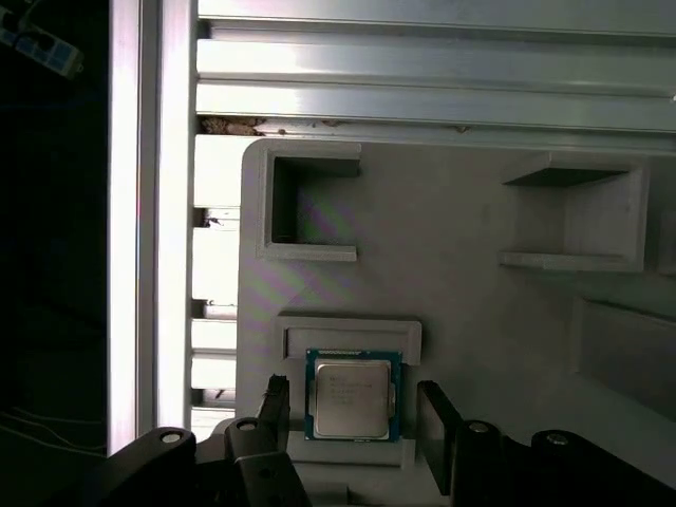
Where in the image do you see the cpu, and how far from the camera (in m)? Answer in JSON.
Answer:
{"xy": [351, 396], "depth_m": 0.165}

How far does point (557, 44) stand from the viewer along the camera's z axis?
0.580 feet

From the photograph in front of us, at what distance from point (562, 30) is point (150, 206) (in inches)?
7.59

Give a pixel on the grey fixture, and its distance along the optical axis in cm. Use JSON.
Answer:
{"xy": [475, 318], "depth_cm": 17.6}

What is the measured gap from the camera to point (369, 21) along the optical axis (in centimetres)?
17.6

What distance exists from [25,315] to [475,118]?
47.82 inches

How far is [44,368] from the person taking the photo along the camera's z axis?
1050mm

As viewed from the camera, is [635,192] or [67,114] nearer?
[635,192]

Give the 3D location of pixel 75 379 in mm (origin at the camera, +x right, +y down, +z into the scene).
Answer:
(-661, 300, 1051)

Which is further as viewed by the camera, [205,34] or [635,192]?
[205,34]

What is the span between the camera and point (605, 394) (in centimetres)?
17.7

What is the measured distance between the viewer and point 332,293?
0.176m

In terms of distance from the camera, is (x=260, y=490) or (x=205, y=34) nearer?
(x=260, y=490)

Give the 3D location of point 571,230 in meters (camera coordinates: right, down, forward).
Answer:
(0.096, -0.012, 0.168)

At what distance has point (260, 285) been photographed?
0.578ft

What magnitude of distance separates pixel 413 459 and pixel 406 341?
0.158 ft

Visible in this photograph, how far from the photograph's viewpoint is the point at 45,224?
1.016m

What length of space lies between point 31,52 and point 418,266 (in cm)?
121.7

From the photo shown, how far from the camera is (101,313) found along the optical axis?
1.036m
